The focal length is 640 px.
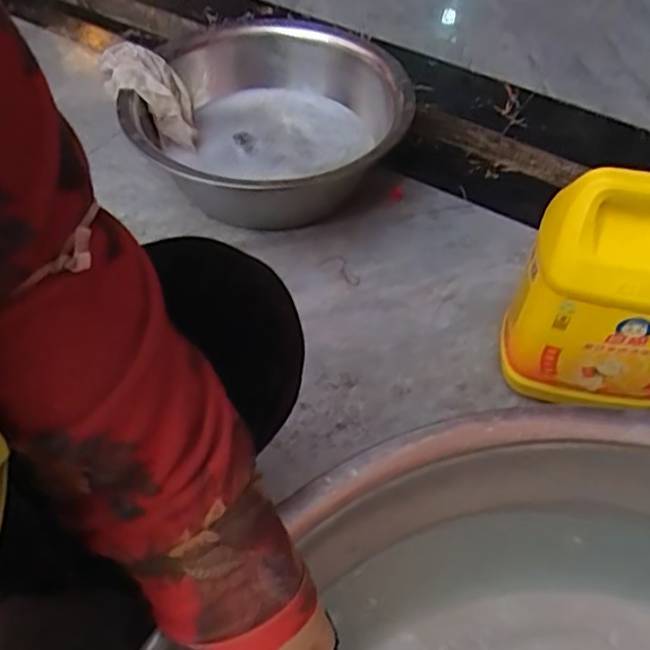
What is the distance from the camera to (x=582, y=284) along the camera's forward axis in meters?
0.590

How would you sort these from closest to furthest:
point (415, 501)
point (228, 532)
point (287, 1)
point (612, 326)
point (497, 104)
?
point (228, 532) < point (415, 501) < point (612, 326) < point (497, 104) < point (287, 1)

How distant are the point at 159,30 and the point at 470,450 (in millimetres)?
1082

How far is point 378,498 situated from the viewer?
50.0 cm

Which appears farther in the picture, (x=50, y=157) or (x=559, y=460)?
(x=559, y=460)

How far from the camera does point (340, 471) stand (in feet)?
1.574

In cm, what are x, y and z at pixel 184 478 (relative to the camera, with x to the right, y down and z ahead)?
(-6.2, 6.7, 27.8)

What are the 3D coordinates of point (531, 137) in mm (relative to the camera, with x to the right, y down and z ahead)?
(325, -295, 1004)

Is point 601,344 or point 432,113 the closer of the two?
point 601,344

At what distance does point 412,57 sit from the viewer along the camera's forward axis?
1.126 metres

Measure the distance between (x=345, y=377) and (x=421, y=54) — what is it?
0.653 meters

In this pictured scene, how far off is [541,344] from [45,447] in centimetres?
55.5

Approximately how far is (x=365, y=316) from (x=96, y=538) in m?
0.576

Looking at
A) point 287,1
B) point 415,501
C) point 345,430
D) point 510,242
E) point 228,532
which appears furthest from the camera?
point 287,1

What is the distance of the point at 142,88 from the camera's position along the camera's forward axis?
36.14 inches

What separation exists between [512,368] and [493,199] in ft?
1.110

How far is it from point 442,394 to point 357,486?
31.1 centimetres

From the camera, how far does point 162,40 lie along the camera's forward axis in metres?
1.237

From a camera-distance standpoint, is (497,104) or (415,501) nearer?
(415,501)

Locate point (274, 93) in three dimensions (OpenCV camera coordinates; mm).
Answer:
(-81, -371, 1023)

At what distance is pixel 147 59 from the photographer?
91.8cm

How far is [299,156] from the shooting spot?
3.155 feet

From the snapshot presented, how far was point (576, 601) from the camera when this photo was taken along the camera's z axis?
1.868 feet
